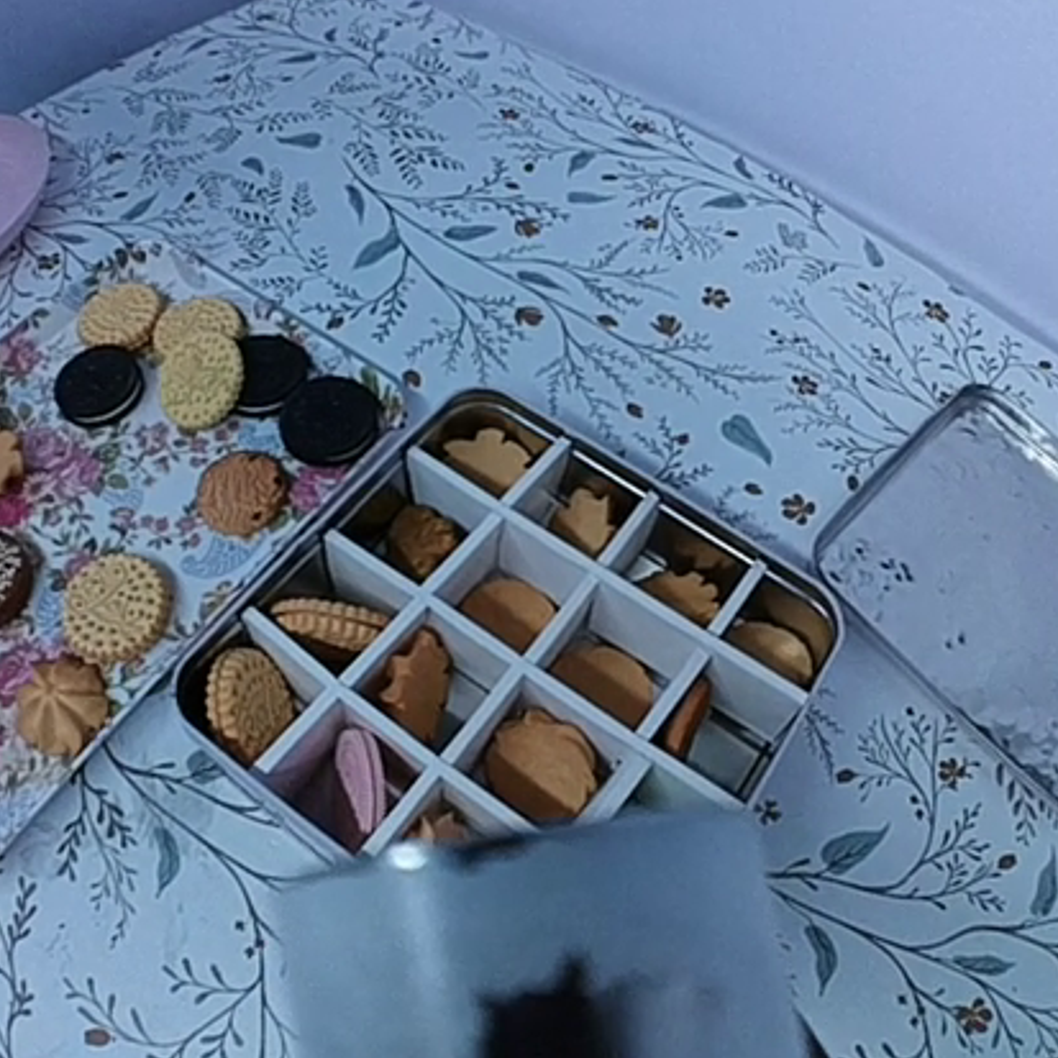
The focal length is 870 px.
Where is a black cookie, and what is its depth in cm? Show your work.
Pixel: (329, 418)
Edge pixels: (280, 421), (380, 421)
Size in pixels = 380 − 280 = 100 px
Physical size ≈ 4.7 cm
Distance = focal length × physical size ÷ size in pixels = 870 × 4.7 ÷ 100 = 40.9 cm
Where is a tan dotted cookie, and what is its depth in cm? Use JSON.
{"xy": [119, 598], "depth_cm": 32.2}
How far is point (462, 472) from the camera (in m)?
0.363
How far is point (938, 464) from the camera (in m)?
0.427
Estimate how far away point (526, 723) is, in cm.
29.5
